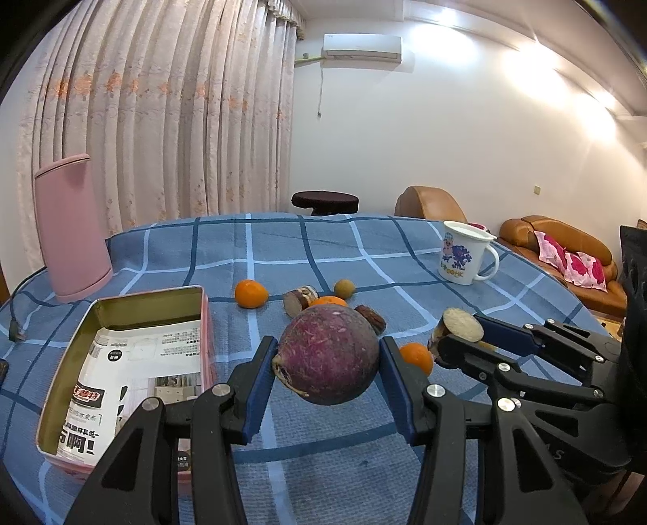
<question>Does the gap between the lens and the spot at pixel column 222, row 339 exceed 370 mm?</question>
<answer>no</answer>
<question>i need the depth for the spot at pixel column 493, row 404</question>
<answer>65 mm</answer>
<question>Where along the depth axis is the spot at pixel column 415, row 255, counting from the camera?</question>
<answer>486 mm</answer>
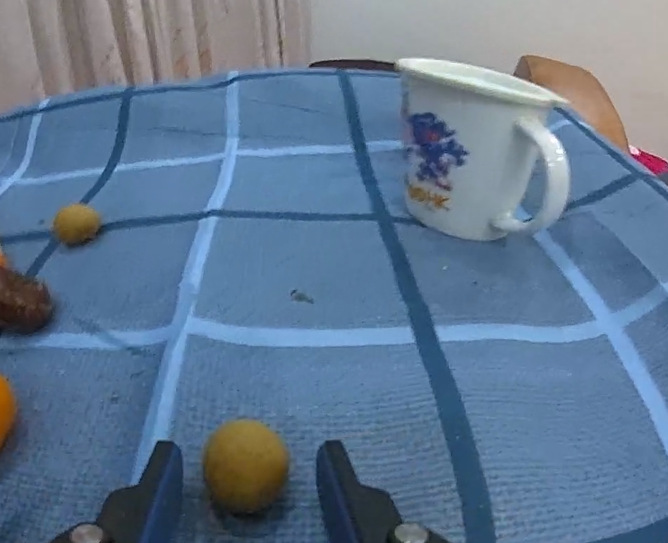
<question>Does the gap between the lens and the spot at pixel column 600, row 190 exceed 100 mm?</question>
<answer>yes</answer>
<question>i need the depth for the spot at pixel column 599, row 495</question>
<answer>118 mm</answer>
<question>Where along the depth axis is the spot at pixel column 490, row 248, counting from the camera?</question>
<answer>248 mm</answer>
